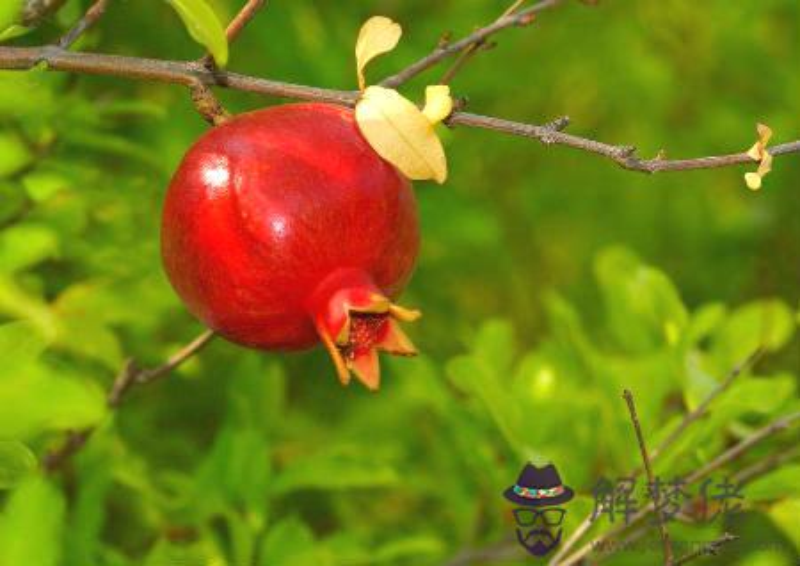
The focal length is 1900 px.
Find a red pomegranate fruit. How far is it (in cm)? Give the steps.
Pixel: (294, 235)
Edge pixels: (205, 136), (400, 353)
Size in pixels = sqrt((400 - 205)^2 + (353 - 136)^2) = 292 px
Real size ≈ 8.9 cm
Depth = focal length * real size / size in pixels = 1900 * 8.9 / 292 = 57.9 cm
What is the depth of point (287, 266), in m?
0.575
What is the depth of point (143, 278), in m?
0.822
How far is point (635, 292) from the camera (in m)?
0.900
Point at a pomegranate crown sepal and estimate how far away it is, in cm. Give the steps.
Pixel: (360, 326)
Edge pixels: (331, 276), (379, 385)
Size in pixels = sqrt((379 - 331)^2 + (385 - 276)^2) = 119 px
Real size ≈ 3.7 cm
Depth = focal length * real size / size in pixels = 1900 * 3.7 / 119 = 59.1 cm
